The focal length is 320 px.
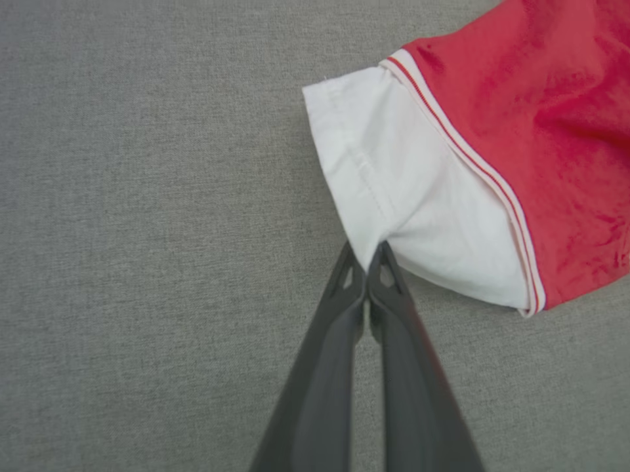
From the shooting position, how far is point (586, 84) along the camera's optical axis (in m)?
0.18

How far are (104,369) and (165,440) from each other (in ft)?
0.14

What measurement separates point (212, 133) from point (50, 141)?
0.280 feet

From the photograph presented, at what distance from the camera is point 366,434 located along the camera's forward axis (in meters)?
0.16

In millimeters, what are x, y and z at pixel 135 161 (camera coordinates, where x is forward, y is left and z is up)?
(180, 95, 40)

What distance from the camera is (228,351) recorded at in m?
0.16

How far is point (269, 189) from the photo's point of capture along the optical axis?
178mm

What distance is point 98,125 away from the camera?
0.18 metres

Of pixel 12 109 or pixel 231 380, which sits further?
pixel 12 109

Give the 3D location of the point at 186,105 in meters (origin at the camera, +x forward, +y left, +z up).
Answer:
(0.188, 0.073, 0.075)

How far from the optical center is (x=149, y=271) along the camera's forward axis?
168 mm

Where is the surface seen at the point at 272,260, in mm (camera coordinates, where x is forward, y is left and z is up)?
(171, 22, -13)

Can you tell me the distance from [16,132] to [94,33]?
7.4cm

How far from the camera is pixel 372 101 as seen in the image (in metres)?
0.15

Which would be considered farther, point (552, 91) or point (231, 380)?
point (552, 91)

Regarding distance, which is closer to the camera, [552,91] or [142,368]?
[142,368]

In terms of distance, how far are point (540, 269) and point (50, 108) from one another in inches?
11.30

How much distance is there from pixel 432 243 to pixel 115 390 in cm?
16.2

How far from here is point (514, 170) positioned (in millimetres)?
175

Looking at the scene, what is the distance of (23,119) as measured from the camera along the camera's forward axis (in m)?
0.18

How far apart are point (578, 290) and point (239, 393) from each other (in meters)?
0.19
